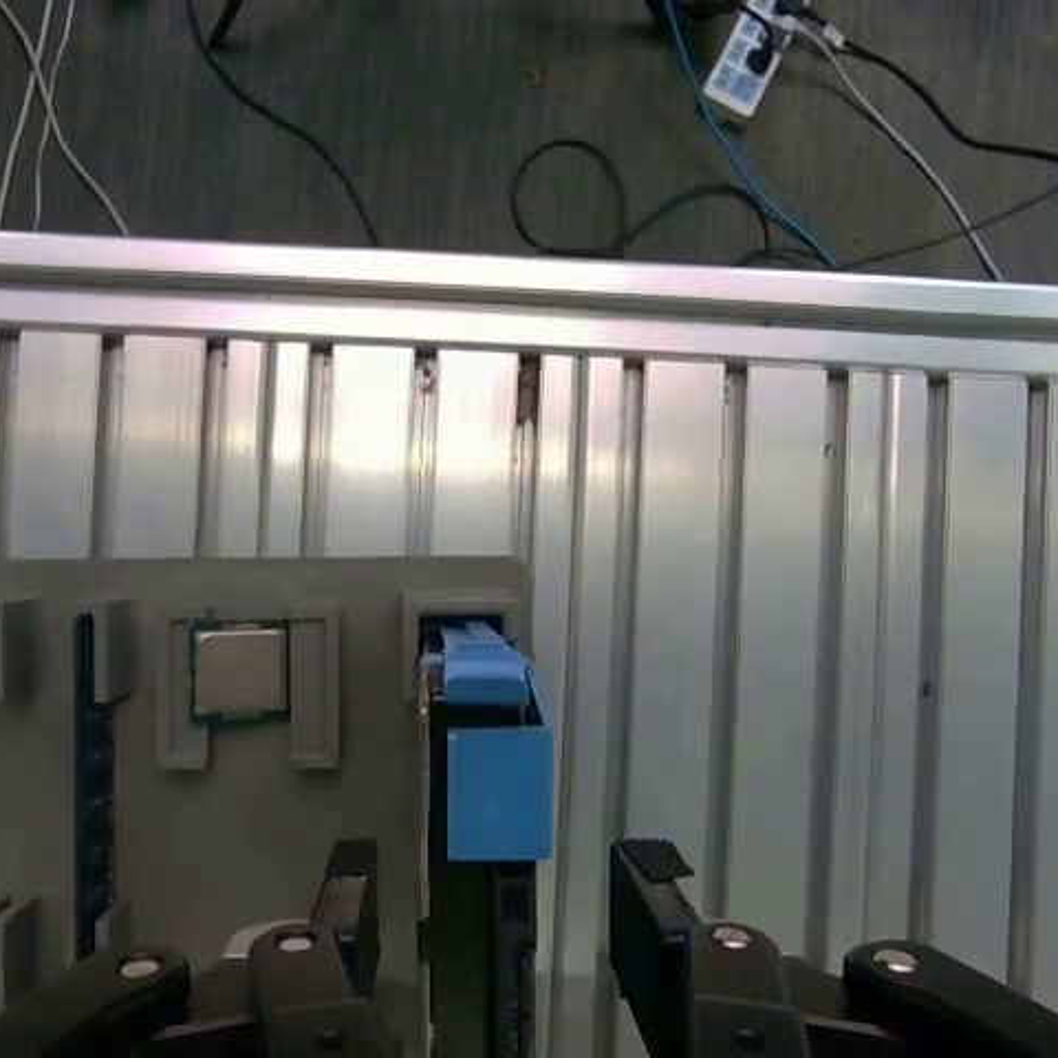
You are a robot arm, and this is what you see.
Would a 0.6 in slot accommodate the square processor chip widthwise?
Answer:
No.
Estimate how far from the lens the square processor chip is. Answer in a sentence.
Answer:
In this image, the depth of the square processor chip is roughly 12 in.
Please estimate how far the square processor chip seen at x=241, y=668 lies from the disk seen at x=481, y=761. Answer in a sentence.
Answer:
The real-world distance between the square processor chip and the disk is approximately 6 in.
